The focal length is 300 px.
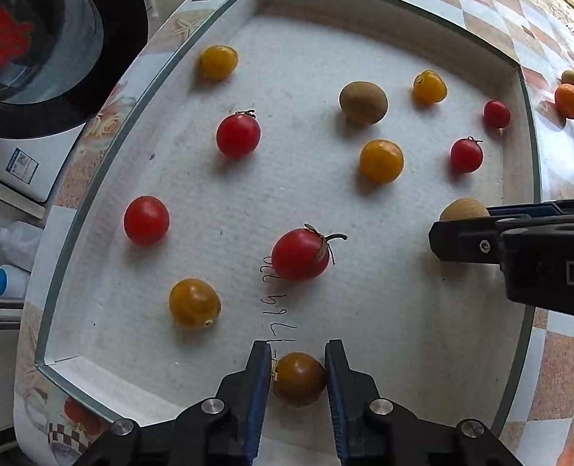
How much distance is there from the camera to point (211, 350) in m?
0.122

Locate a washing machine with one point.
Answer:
(28, 38)

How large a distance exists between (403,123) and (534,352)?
16.3 centimetres

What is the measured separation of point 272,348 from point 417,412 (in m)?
0.079

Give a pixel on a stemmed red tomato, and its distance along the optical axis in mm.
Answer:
(301,254), 116 mm

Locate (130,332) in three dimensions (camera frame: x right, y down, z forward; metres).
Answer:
(-0.075, 0.045, 0.124)

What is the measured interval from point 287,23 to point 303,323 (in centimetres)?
20.4

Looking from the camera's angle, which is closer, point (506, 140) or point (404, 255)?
point (404, 255)

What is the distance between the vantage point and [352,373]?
0.090 metres

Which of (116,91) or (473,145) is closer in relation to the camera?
(473,145)

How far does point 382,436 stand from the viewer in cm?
6.2

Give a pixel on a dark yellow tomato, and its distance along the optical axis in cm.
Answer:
[299, 378], 10.6 cm

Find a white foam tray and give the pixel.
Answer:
(393,4)

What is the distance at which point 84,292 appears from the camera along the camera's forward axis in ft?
0.396

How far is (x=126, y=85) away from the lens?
0.170 meters

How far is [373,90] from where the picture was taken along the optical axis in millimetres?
138

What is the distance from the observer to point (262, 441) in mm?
110

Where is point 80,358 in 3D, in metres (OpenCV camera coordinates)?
(-0.109, 0.060, 0.118)

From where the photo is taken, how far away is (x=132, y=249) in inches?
5.30

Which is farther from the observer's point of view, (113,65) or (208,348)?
(113,65)

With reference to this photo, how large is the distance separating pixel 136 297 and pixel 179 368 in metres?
0.039
